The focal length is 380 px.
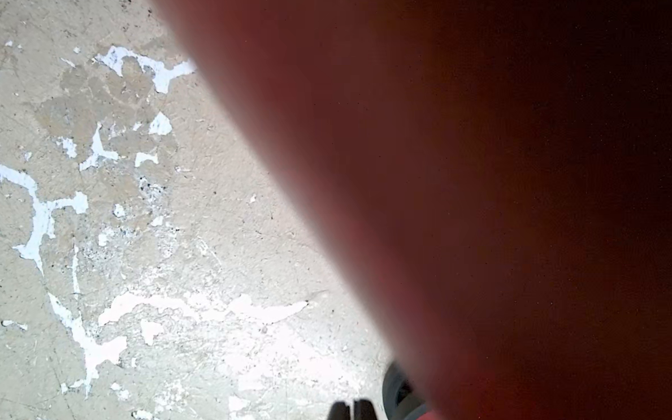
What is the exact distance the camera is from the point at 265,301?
0.837ft

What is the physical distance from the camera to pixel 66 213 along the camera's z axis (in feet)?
0.855

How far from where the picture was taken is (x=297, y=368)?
0.257 m

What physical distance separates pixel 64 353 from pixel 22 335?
0.032 m

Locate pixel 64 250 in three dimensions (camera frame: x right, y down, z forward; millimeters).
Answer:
(-183, 25, 263)

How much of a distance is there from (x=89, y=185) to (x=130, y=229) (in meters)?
0.039

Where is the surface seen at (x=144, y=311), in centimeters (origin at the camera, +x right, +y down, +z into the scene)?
(-12.9, 6.4, 26.2)

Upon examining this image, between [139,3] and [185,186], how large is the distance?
4.47 inches

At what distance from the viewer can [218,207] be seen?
0.253m

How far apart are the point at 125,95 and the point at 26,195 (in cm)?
9.3

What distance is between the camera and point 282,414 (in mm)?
260

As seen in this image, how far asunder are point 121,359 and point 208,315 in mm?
68

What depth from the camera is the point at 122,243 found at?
25.9 centimetres

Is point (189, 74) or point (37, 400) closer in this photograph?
point (189, 74)

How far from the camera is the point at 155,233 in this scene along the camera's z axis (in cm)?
25.7

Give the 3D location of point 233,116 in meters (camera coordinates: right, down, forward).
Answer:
(-0.061, -0.052, 0.228)

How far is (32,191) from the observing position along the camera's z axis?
26.1 centimetres

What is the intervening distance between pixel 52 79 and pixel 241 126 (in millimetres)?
133

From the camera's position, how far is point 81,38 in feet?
0.824

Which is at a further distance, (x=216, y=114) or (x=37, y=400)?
(x=37, y=400)
